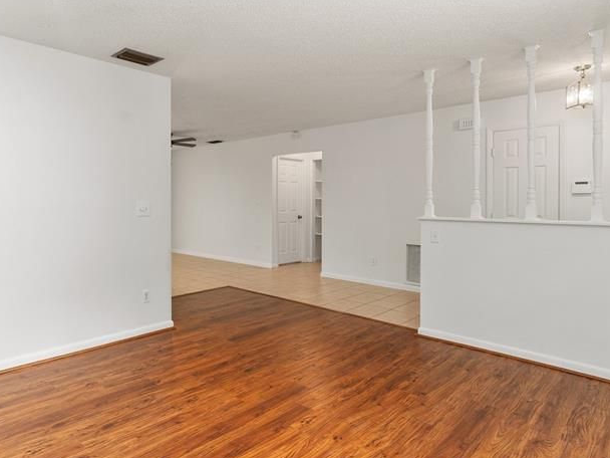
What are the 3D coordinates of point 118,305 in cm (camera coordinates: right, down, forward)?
(-170, 70, 355)

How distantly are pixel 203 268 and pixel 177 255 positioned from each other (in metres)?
1.79

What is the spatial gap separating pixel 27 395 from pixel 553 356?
3.86 metres

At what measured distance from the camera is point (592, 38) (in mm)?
3422

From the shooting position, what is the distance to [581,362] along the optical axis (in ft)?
11.8

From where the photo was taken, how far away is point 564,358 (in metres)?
3.65

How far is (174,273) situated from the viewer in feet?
22.7

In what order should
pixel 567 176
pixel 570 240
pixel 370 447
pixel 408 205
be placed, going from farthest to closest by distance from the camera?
pixel 408 205 > pixel 567 176 > pixel 570 240 > pixel 370 447

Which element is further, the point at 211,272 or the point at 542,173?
the point at 211,272

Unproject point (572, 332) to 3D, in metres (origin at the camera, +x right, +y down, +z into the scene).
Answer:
(1.96, 0.77, 3.63)

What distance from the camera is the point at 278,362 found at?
334cm

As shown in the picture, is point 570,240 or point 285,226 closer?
point 570,240

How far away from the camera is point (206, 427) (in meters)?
2.32

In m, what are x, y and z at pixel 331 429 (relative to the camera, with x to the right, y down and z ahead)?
(0.11, 1.10, 2.43)

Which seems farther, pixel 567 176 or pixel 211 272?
pixel 211 272

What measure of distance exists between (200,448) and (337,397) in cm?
101

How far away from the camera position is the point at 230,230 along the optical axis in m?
8.27

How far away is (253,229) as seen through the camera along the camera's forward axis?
790cm

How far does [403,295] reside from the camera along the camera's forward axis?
19.5ft

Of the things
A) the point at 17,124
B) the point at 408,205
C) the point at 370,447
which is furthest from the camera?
the point at 408,205

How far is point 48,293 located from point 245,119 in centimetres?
386

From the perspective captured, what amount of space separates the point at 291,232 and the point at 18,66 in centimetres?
589

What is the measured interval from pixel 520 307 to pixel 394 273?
2567mm
